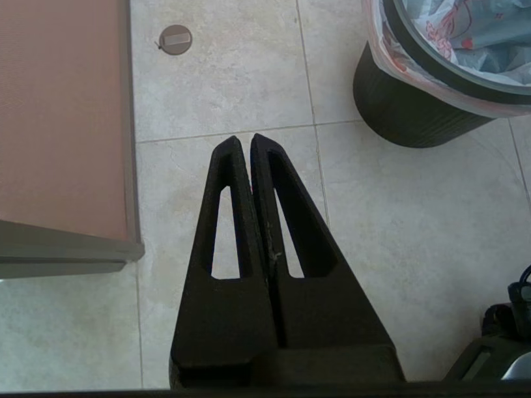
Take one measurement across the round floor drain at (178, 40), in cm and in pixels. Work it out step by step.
True span ≈ 5.8 cm
Edges: (159, 40), (191, 40)
Span in pixels = 191 - 159 = 32 px
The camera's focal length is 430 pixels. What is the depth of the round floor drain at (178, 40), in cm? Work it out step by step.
Depth = focal length · true span / span in pixels = 430 · 5.8 / 32 = 77.9 cm
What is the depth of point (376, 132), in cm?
68.9
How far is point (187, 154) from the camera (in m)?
0.72
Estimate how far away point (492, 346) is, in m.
0.43
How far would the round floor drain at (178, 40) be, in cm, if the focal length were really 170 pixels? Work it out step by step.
Depth = focal length · true span / span in pixels = 170 · 5.8 / 32 = 30.8 cm
